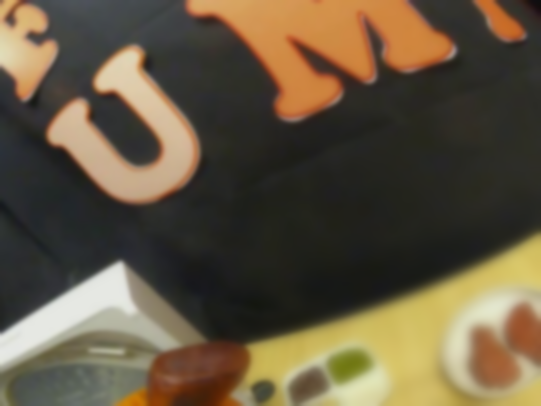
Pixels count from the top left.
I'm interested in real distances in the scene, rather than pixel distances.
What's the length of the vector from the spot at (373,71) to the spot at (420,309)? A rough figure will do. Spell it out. Seventeen inches
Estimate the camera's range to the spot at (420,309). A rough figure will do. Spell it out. Nineteen inches
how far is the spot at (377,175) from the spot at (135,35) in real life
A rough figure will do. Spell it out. Nineteen inches
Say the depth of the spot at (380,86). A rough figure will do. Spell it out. Seventeen inches
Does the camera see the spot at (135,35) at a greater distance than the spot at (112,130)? No
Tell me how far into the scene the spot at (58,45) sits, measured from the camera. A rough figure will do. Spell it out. Seventeen inches
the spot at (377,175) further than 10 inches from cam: Yes
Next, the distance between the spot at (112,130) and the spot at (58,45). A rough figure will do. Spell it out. Ten inches
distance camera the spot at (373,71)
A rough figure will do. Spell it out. Seventeen inches
